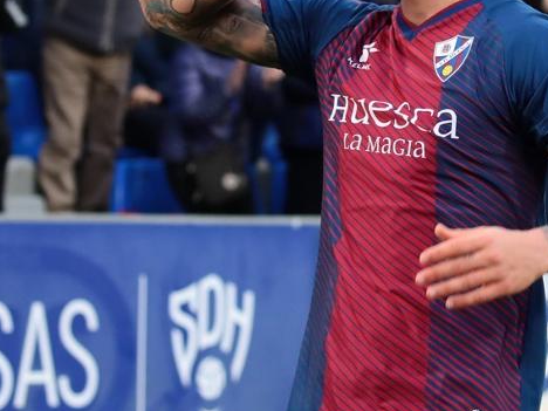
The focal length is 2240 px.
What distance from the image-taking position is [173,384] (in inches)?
464

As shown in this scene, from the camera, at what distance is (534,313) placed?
4.64m

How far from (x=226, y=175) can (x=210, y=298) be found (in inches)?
44.2

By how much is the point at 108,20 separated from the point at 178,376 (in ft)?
7.68

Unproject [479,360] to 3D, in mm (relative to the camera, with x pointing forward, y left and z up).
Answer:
(4538, -417, -314)

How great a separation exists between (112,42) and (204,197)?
1055 mm

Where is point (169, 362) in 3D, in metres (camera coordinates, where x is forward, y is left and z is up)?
(11.75, 0.55, -0.82)

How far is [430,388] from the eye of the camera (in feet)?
14.8

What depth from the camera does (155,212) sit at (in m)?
13.8

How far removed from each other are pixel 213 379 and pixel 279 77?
6.95 ft

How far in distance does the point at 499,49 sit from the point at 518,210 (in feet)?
1.08

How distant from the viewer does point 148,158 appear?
46.0ft

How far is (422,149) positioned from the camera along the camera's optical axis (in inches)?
179

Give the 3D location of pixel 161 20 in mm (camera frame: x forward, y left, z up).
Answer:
(4938, 247, 405)

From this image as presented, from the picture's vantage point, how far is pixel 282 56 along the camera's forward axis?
4980 mm

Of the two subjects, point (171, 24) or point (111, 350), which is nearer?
point (171, 24)

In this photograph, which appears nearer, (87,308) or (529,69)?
(529,69)

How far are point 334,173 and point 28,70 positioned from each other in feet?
31.9

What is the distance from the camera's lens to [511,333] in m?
4.58

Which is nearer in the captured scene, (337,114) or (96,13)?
(337,114)

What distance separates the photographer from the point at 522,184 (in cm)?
456
